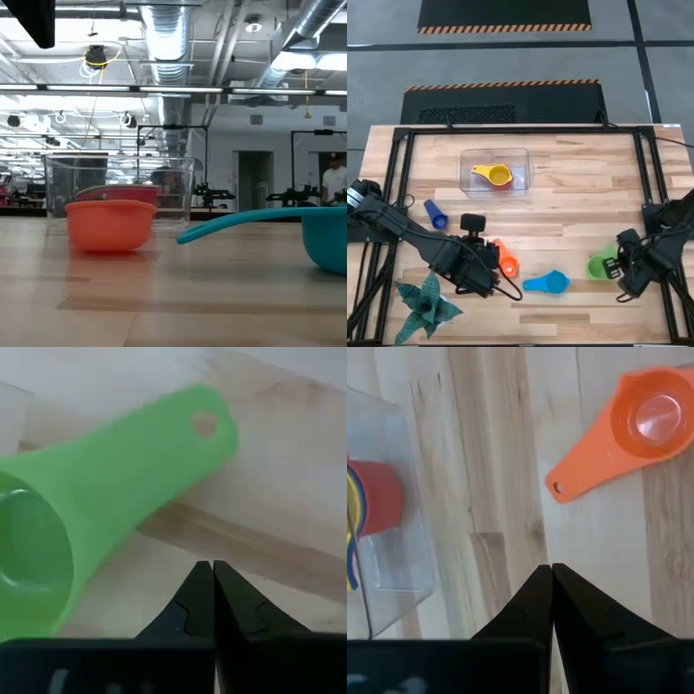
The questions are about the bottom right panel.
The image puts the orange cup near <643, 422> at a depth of 22.4 centimeters.
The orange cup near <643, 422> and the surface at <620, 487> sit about 5.2 centimeters from each other.
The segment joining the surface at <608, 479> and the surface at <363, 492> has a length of 22.2 centimeters.
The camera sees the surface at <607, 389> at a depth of 24.5 centimeters.
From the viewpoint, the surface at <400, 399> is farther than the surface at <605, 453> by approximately 10.6 centimeters.
